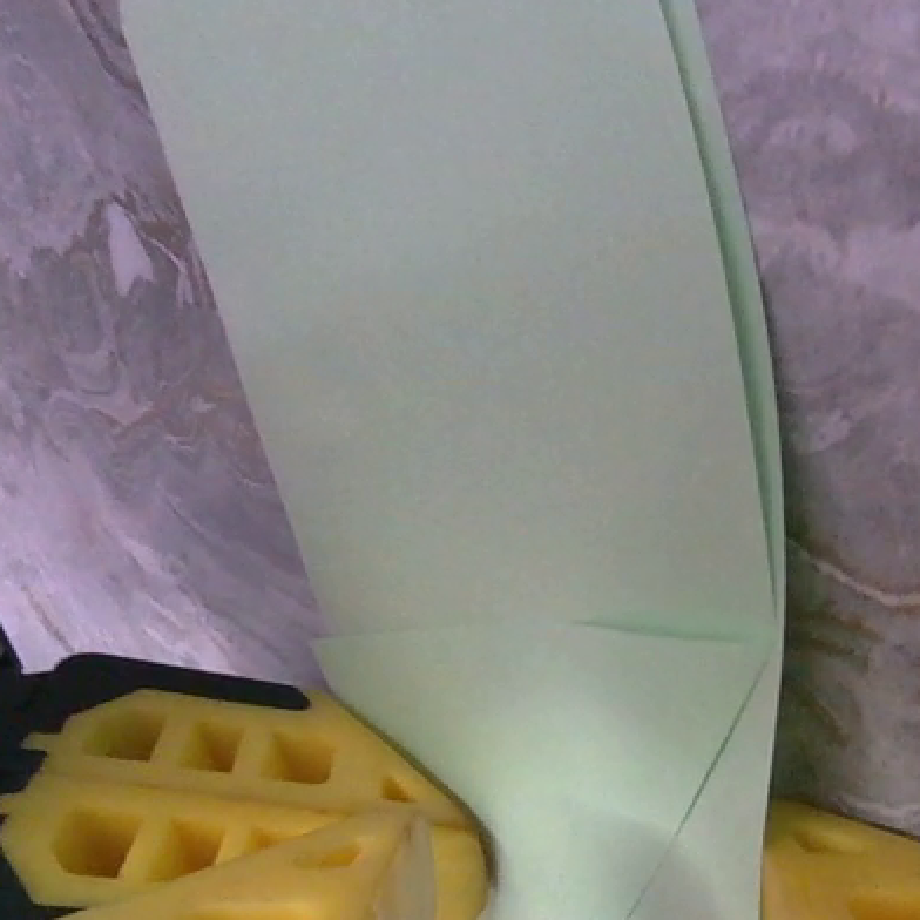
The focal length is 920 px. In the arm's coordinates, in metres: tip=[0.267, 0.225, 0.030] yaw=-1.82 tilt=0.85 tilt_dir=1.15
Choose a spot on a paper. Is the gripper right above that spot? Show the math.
Paper: pixel (484, 285)
Going straight down, the gripper lands at: (672, 787)
Offset right in the image: about -0.027 m
Offset up in the image: about 0.054 m
Image right, in the arm's axes = (cos(yaw), sin(yaw)) = (cos(-1.82), sin(-1.82)) = (-0.247, -0.969)
Image up, in the arm's axes = (-sin(yaw), cos(yaw)) = (0.969, -0.247)
Move = offset right * image right + offset up * image up = -0.027 * (-0.247, -0.969) + 0.054 * (0.969, -0.247) = (0.059, 0.013) m
Goal = tip + move = (0.267, 0.225) + (0.059, 0.013) = (0.326, 0.238) m
Distance to move = sqrt(0.059^2 + 0.013^2) = 0.060 m
Lined up (within 0.02 m)? 0.060 >= 0.02, so no
